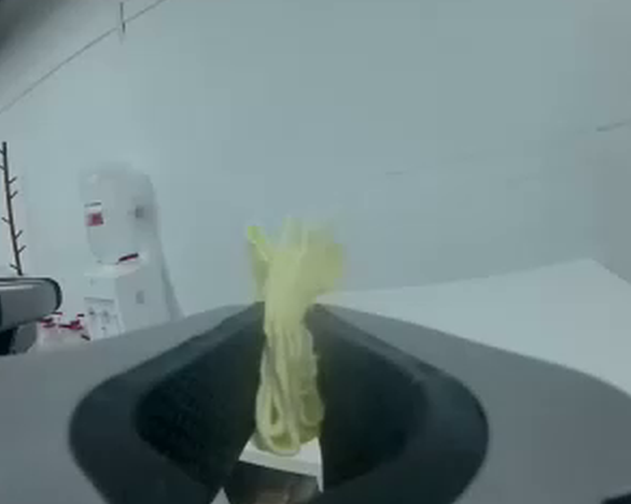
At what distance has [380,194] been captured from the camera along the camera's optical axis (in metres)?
1.13

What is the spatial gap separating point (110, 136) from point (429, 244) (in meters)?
1.65

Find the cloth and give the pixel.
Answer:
[287, 330]

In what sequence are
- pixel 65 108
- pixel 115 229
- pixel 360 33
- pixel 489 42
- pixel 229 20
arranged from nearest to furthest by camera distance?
pixel 489 42, pixel 360 33, pixel 229 20, pixel 115 229, pixel 65 108

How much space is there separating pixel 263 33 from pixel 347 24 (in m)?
0.36

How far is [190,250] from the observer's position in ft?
4.84

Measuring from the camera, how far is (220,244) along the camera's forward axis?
1.41m

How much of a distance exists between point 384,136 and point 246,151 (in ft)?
1.83

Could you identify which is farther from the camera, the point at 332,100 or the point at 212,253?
the point at 212,253

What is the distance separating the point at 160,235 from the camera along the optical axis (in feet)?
4.99

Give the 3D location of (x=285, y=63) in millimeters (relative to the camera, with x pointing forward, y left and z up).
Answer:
(1104, 114, 719)

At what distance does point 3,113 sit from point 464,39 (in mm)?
3390

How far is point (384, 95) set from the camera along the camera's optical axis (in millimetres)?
1030

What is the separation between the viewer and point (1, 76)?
1867 mm

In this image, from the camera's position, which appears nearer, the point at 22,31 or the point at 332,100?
the point at 332,100

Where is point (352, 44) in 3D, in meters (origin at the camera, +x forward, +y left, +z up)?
(1.008, -0.145, 0.739)

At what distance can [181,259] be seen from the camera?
150.7 cm

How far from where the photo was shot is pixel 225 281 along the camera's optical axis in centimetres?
144.5
